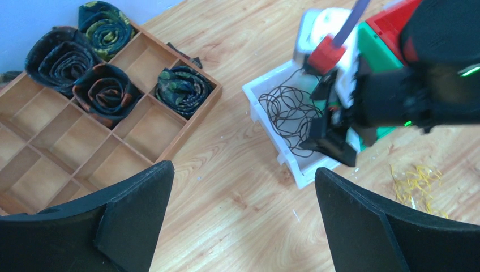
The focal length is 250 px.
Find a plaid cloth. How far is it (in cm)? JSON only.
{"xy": [107, 94], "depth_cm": 39.8}
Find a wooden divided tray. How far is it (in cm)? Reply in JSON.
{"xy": [67, 157], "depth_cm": 40.0}
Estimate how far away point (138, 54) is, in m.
0.453
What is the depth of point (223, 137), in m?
0.444
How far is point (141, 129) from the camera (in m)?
0.428
